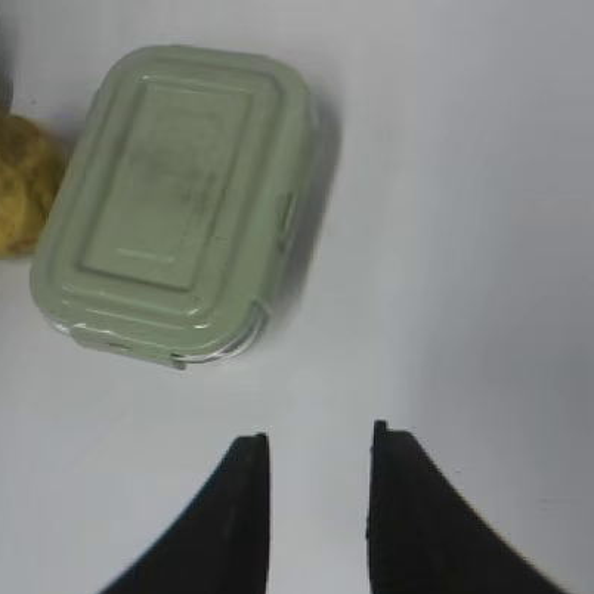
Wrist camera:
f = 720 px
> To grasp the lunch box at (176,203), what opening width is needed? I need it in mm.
105 mm
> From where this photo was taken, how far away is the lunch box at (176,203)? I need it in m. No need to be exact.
0.31 m
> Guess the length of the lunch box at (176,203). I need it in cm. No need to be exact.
15 cm
